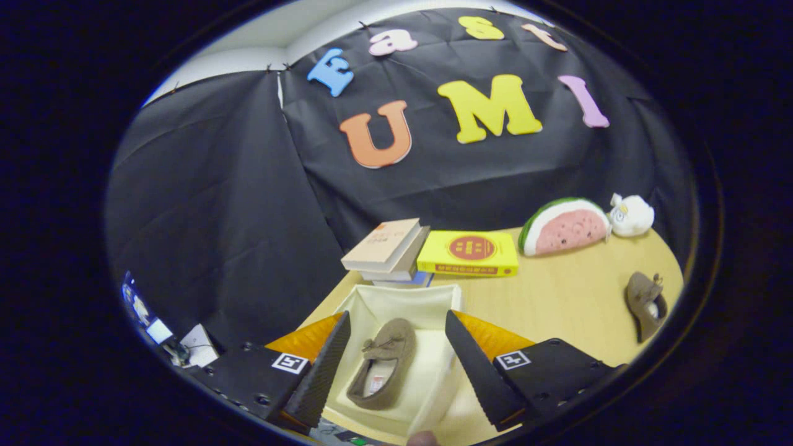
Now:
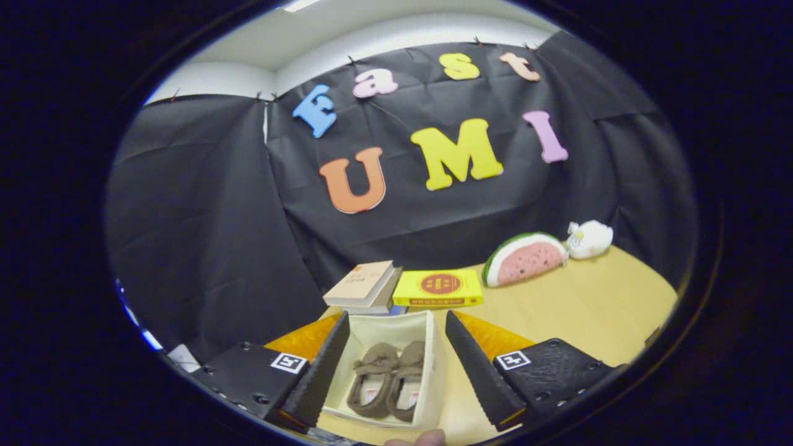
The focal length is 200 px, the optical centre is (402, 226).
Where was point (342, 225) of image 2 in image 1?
[366, 180]
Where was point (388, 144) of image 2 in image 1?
[412, 97]
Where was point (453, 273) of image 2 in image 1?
[487, 236]
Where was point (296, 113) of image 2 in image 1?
[311, 76]
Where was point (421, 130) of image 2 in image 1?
[449, 83]
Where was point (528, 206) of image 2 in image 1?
[570, 169]
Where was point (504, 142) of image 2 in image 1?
[541, 101]
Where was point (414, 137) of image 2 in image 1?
[441, 90]
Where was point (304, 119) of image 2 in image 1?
[320, 81]
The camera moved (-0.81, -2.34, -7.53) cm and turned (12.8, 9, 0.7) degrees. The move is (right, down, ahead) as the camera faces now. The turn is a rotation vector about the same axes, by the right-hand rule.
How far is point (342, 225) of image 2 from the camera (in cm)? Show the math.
Match in image 1: (366, 180)
Lens distortion: small
With the camera's turn undone = (366, 180) rotated by (-12.8, -9, -0.7) degrees = (333, 225)
Parallax in x = 333 - 342 = -9 px, too small to triangulate
Estimated depth ~ 97.5 cm
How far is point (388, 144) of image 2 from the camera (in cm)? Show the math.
Match in image 1: (412, 97)
Lens distortion: too large to triangulate
Estimated depth ~ 84.8 cm
